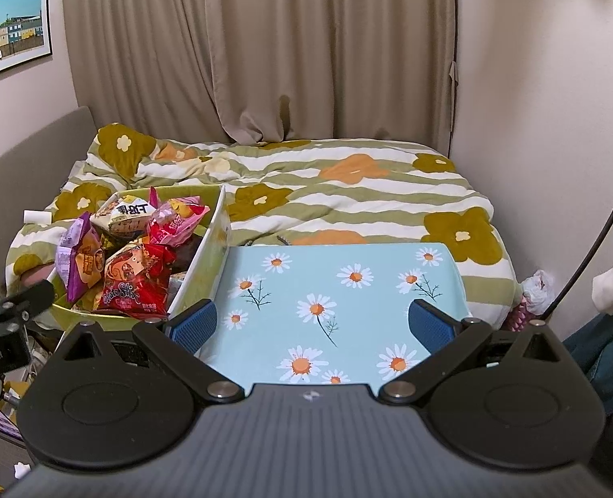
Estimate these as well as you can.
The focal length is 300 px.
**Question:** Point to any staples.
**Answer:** Staples not visible.

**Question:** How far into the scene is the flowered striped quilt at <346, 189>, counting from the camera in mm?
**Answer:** Around 1071 millimeters.

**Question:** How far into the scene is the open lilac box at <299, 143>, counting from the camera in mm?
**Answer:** Not in view.

